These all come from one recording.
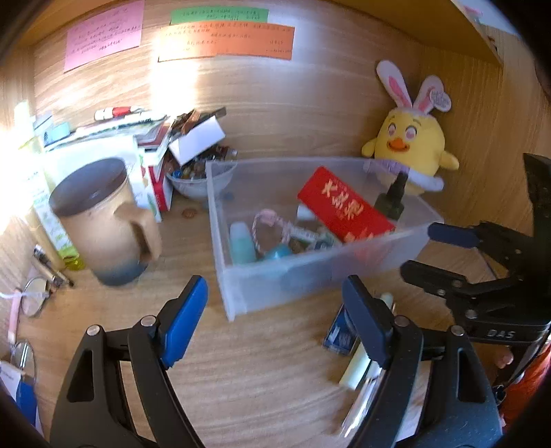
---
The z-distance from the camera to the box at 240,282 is fourteen centimetres.
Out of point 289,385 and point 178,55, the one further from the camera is point 178,55.
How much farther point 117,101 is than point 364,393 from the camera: ten centimetres.
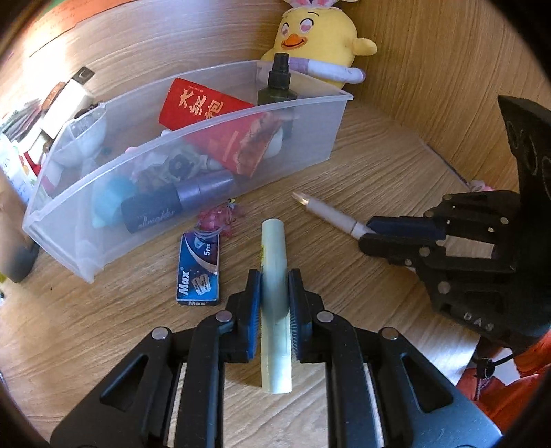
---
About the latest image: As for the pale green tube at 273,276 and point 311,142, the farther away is point 311,142.
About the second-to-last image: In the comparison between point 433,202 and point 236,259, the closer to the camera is point 236,259.
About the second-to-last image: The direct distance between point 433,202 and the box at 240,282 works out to forty-six centimetres.
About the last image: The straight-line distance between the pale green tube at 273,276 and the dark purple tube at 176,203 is eight centimetres.
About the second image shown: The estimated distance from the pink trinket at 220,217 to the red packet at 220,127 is seven centimetres.
